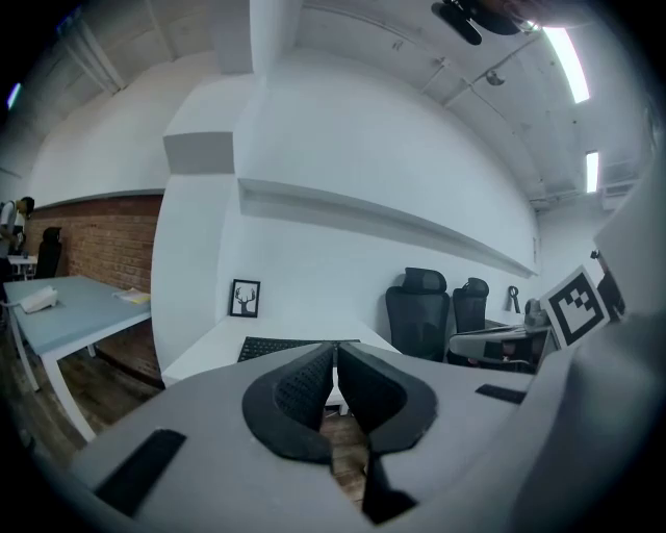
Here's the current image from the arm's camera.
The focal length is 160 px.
Now find how far pixel column 227, row 133 is from pixel column 416, row 200. I need it in centimetres. A rough figure will do. 109
Is pixel column 370, row 283 more distant from the camera than 200 centimeters? No
From where this photo was taken, how far away is pixel column 416, row 200 in centimetres? A rough figure will do. 90
